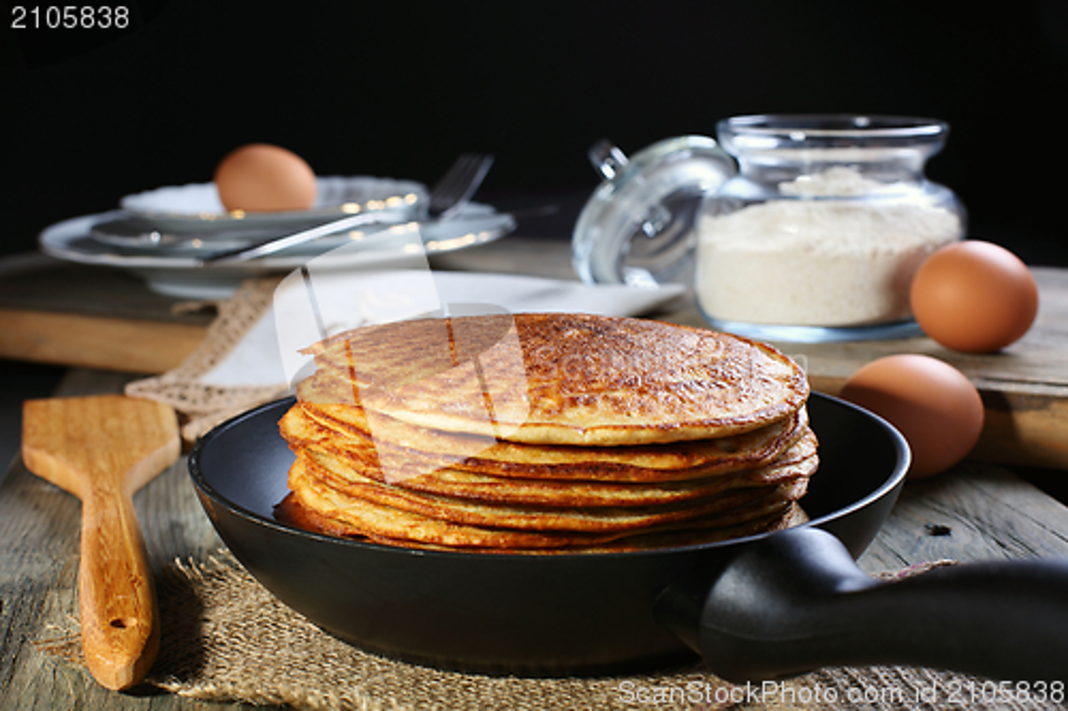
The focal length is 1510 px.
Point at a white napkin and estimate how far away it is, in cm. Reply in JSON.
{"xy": [404, 304], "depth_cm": 63.1}
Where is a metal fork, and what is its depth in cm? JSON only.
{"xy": [436, 210], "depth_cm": 88.4}
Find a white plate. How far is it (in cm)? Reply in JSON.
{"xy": [231, 274], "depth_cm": 74.3}
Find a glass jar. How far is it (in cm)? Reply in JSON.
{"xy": [821, 227], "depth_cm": 64.8}
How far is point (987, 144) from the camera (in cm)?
118.2
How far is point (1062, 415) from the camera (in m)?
0.58
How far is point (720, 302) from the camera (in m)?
0.67
